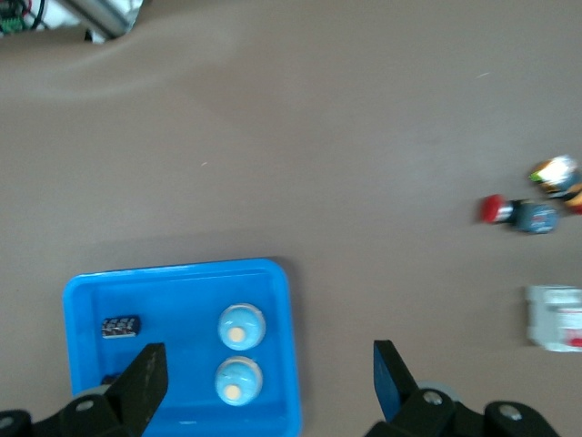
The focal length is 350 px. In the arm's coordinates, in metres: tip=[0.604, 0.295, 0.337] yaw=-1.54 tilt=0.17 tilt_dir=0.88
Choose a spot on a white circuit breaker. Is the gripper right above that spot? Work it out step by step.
White circuit breaker: pixel (554, 318)
Where the gripper would land: (315, 261)
Gap right in the picture ≈ 0.292 m
Gap up in the picture ≈ -0.065 m
Picture right, in the arm's axes = (cos(yaw), sin(yaw)) = (cos(-1.54), sin(-1.54)) = (0.031, -1.000)
Picture up, in the arm's axes = (-sin(yaw), cos(yaw)) = (1.000, 0.031)
Move = gap right · picture right + gap up · picture up = 0.292 · (0.031, -1.000) + (-0.065) · (1.000, 0.031) = (-0.056, -0.294) m
Goal = tip + move = (0.604, 0.295) + (-0.056, -0.294) = (0.548, 0.001) m
Distance to move = √((-0.056)² + (-0.294)²) = 0.299 m
Lined up (within 0.02 m)? 0.299 ≥ 0.02, so no
